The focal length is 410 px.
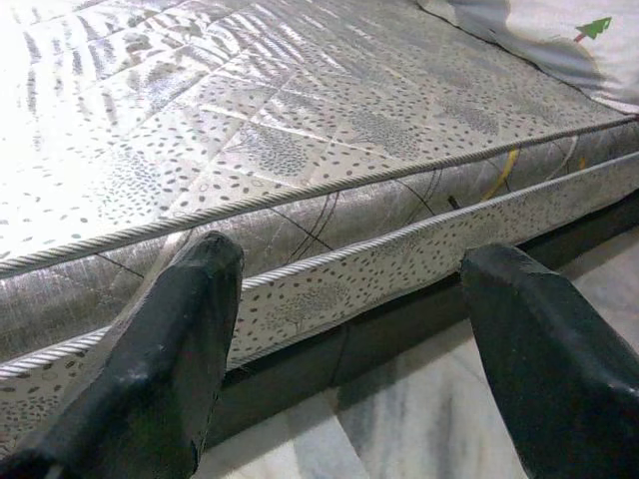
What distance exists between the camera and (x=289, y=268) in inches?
15.29

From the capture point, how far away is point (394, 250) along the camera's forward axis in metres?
0.466

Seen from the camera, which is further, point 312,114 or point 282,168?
point 312,114

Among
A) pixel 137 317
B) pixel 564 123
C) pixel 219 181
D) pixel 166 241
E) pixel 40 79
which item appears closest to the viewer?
pixel 137 317

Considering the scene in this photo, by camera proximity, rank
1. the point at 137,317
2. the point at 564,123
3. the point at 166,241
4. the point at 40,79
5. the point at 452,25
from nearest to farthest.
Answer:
the point at 137,317
the point at 166,241
the point at 40,79
the point at 564,123
the point at 452,25

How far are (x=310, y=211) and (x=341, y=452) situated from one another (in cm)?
42.9

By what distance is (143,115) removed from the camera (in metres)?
0.446

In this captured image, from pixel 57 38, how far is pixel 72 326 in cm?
46.2

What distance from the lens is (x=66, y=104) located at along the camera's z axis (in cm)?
44.2

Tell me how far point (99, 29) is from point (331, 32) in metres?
0.382

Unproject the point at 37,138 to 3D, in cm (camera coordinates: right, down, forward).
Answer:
(-27.4, -9.5, 39.2)

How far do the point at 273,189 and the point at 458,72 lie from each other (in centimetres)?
48.1

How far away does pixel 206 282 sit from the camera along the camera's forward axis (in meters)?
0.072

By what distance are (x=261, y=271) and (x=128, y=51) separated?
40.5 centimetres

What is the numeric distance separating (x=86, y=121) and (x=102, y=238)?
186 millimetres

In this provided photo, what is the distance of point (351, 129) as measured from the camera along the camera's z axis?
1.593 ft

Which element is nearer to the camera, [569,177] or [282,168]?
[282,168]

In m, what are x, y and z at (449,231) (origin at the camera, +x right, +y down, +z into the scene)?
(0.161, -0.006, 0.506)

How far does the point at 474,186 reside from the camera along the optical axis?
496 mm

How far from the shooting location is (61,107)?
0.436 meters

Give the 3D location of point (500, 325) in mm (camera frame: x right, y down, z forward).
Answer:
(36, 18, 81)

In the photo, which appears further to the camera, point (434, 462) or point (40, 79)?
point (434, 462)

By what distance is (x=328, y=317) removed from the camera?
0.503 metres
